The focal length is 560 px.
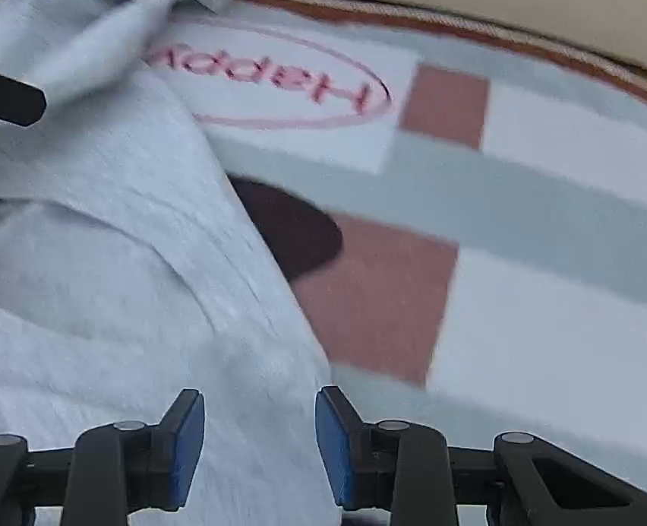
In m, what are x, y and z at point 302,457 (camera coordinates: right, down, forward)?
(-0.006, 0.062, 0.172)

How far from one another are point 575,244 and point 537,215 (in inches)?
0.98

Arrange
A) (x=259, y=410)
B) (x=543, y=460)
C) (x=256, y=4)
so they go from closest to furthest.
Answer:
(x=543, y=460)
(x=259, y=410)
(x=256, y=4)

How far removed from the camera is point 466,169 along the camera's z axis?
0.948ft

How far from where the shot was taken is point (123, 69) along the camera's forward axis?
0.302 m

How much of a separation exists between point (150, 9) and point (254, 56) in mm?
78

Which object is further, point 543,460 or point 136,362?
point 136,362

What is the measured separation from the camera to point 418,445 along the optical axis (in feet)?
0.301

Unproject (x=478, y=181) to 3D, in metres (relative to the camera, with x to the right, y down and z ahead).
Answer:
(0.082, -0.042, 0.285)

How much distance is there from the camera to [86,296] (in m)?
0.225

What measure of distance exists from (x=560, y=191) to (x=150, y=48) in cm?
26.3

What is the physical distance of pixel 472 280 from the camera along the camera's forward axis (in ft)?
0.824

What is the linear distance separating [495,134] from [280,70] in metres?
0.131

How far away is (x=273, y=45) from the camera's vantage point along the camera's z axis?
337 mm

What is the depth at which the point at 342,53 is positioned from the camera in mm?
335

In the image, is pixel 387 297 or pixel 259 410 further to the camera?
pixel 387 297

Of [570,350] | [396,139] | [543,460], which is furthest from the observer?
[396,139]

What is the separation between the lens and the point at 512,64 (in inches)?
13.65

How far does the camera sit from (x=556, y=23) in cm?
34.2

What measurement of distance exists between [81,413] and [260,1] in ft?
1.010

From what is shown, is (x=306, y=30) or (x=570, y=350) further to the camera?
(x=306, y=30)

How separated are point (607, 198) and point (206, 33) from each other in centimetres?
26.7

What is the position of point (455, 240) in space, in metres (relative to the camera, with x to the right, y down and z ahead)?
(0.063, -0.011, 0.263)
